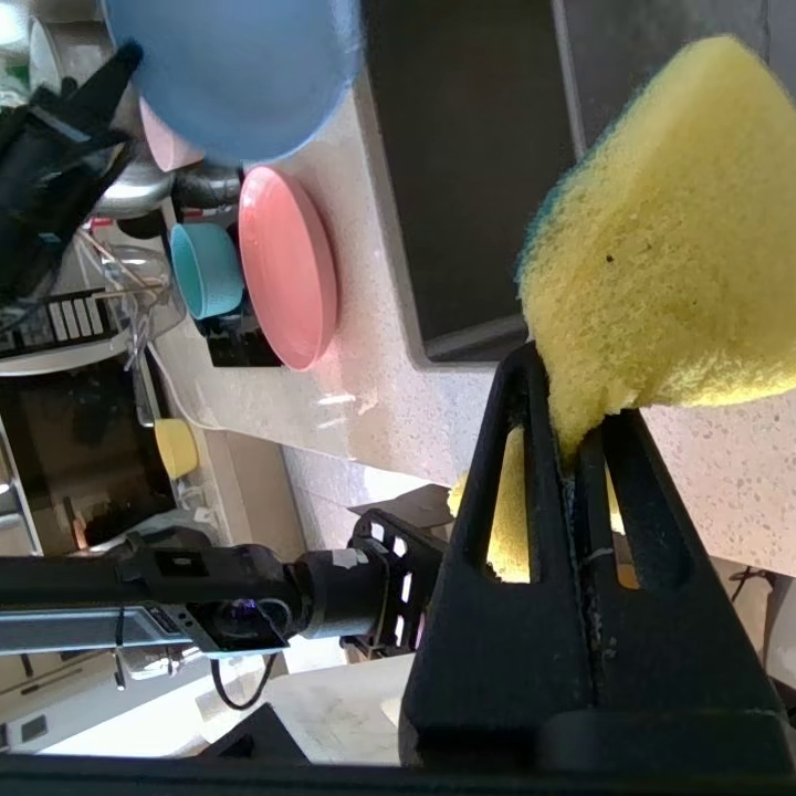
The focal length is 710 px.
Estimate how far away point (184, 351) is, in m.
1.255
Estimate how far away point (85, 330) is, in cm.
138.5
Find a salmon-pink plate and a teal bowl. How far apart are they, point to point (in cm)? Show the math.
Salmon-pink plate: at (287, 258), depth: about 70.7 cm
Teal bowl: at (203, 250), depth: about 83.2 cm
Difference across the image: about 13.9 cm
Depth difference = 83.2 - 70.7 = 12.5 cm
Distance = sqrt(difference across the image^2 + depth difference^2) = sqrt(13.9^2 + 12.5^2) = 18.7 cm
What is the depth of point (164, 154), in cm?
85.2
